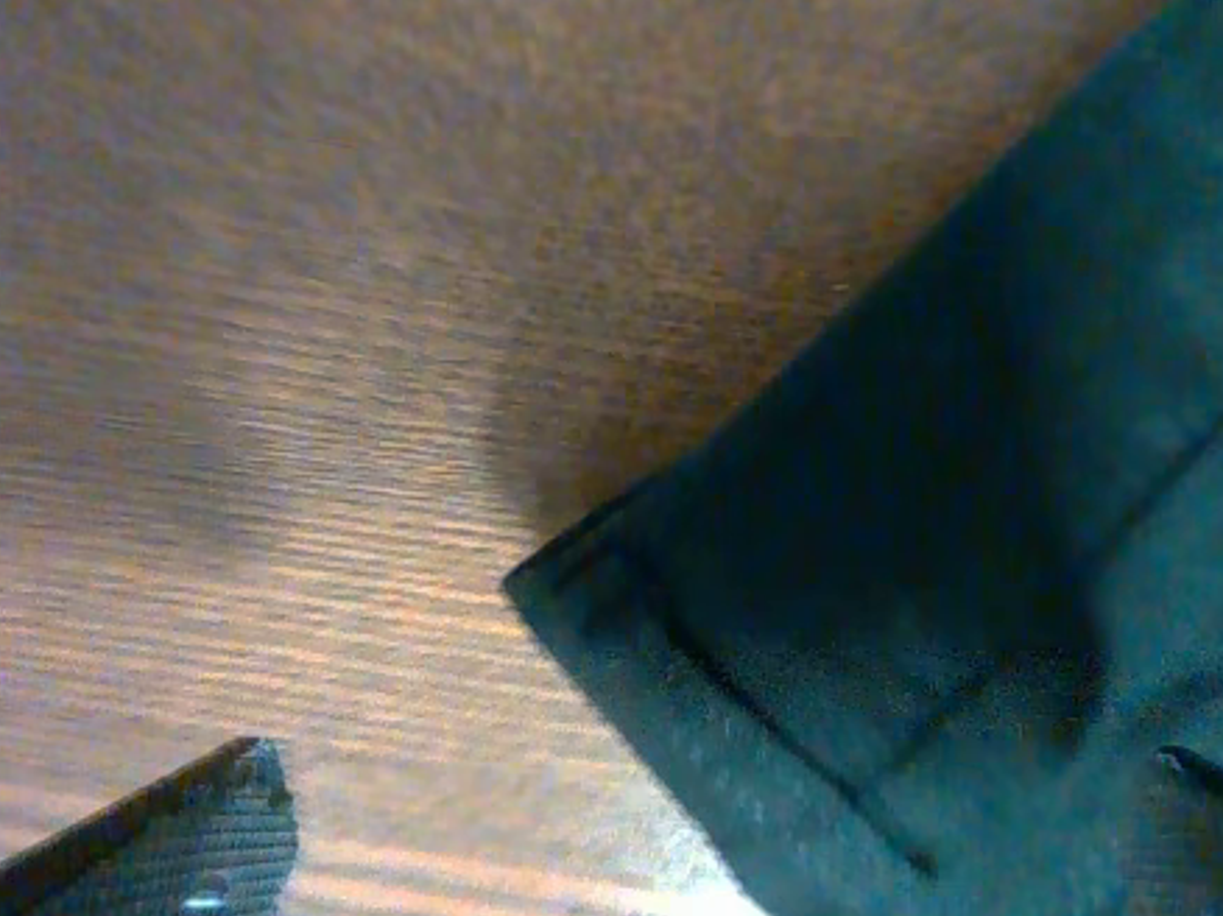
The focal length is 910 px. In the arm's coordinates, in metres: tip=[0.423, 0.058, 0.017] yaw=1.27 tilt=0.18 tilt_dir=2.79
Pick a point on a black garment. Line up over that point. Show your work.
Black garment: pixel (1157, 490)
Where the gripper would land: (704, 660)
Error right in the picture ≈ 0.058 m
Error up in the picture ≈ 0.024 m
Picture right, in the arm's axes = (cos(yaw), sin(yaw)) = (cos(1.27), sin(1.27)) = (0.296, 0.955)
Picture up, in the arm's axes = (-sin(yaw), cos(yaw)) = (-0.955, 0.296)
Move = error right × picture right + error up × picture up = 0.058 × (0.296, 0.955) + 0.024 × (-0.955, 0.296) = (-0.006, 0.062) m
Target = tip + move = (0.423, 0.058) + (-0.006, 0.062) = (0.417, 0.120) m
Distance to move = √((-0.006)² + 0.062²) = 0.062 m
Lined up to begin with (within 0.02 m)? 0.062 ≥ 0.02, so no
